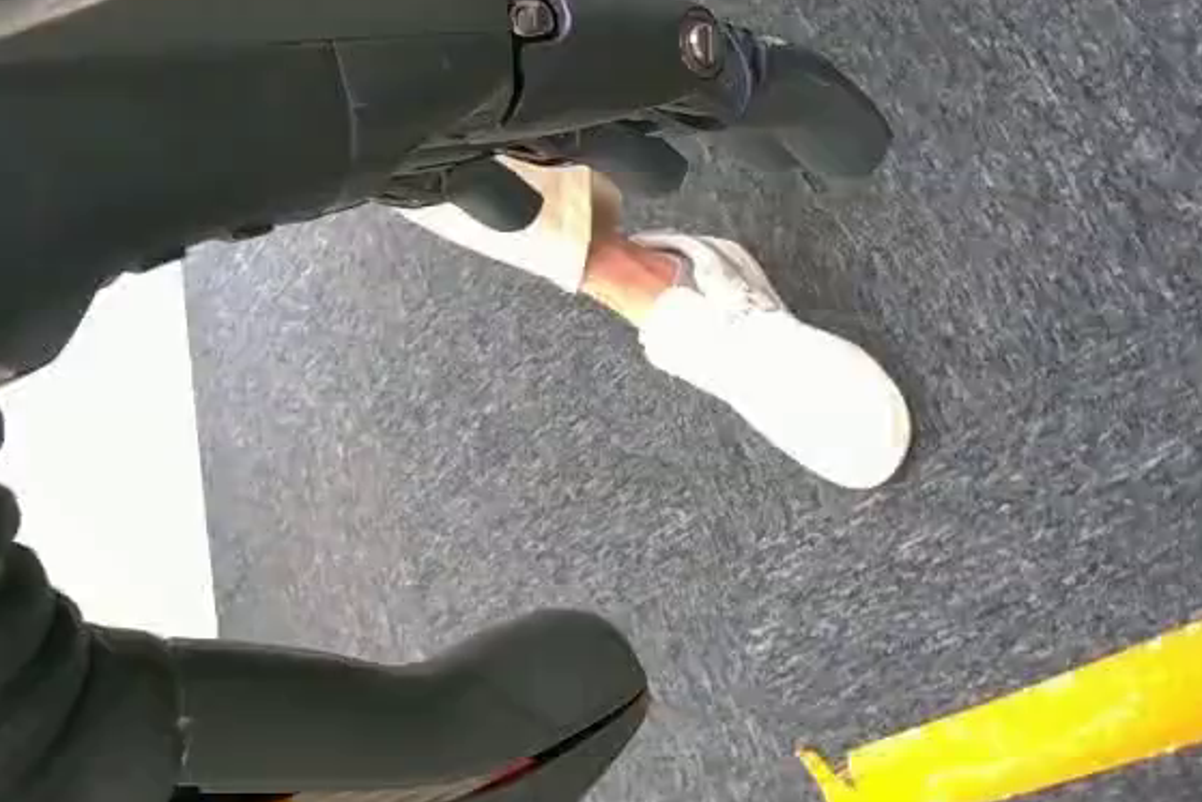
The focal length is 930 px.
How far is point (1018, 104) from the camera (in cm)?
64.3
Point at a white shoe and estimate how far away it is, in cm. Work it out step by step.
Pixel: (796, 377)
Edge pixels: (672, 289), (907, 448)
Size in the image = √((907 − 672)² + (448 − 289)²) = 284 px
Real size ≈ 20.8 cm
Depth = focal length × real size ÷ size in the image = 930 × 20.8 ÷ 284 = 68.1 cm
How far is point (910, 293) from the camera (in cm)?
68.8
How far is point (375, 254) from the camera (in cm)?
125.9
